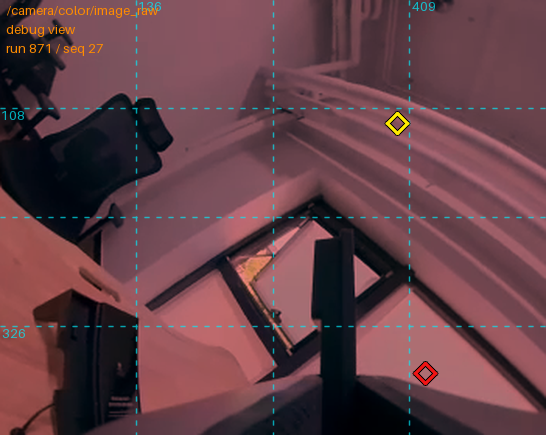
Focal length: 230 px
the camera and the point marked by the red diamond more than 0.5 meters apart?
yes

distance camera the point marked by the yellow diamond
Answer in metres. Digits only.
1.17

